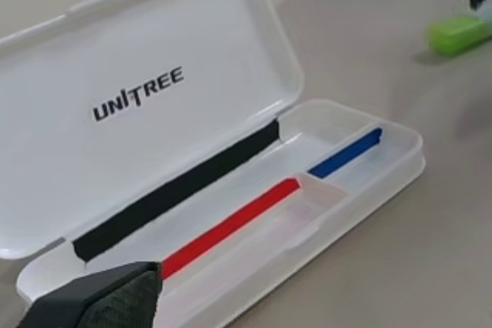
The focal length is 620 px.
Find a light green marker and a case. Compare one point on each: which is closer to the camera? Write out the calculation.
Light green marker: at (460, 33), depth ≈ 40.7 cm
Case: at (133, 129), depth ≈ 28.3 cm
Comparison: 28.3 < 40.7
Closer to the camera: case
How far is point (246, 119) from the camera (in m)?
0.325
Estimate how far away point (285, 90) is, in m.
0.337
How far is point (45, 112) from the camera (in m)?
0.253
